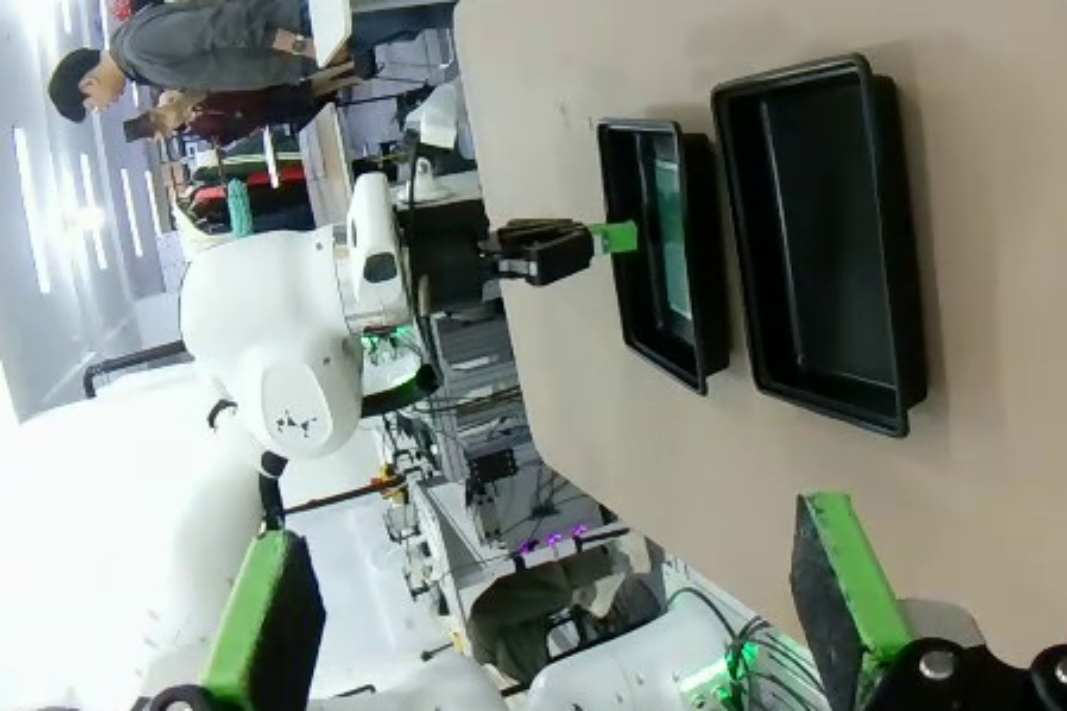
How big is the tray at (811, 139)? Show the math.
Real span: about 19.0 cm
Edges: (799, 68), (852, 421)
Span in the image = sqrt((852 - 799)^2 + (421 - 68)^2) = 357 px
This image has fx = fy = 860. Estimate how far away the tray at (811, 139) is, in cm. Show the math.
Depth = focal length * real span / span in the image = 860 * 19.0 / 357 = 45.8 cm
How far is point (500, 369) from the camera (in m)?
2.811
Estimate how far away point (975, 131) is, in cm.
35.7
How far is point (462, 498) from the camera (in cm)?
314.7
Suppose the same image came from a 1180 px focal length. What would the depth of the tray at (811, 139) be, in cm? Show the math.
Depth = focal length * real span / span in the image = 1180 * 19.0 / 357 = 62.8 cm
